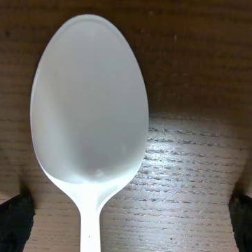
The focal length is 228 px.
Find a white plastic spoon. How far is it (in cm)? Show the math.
Pixel: (89, 111)
Opposite edges: (31, 133), (148, 133)
Size in pixels = 148 - 31 = 117 px
Real size ≈ 3.7 cm
Depth = focal length · real size / size in pixels = 228 · 3.7 / 117 = 7.2 cm
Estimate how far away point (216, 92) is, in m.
0.07
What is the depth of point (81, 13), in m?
0.06
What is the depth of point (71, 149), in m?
0.07
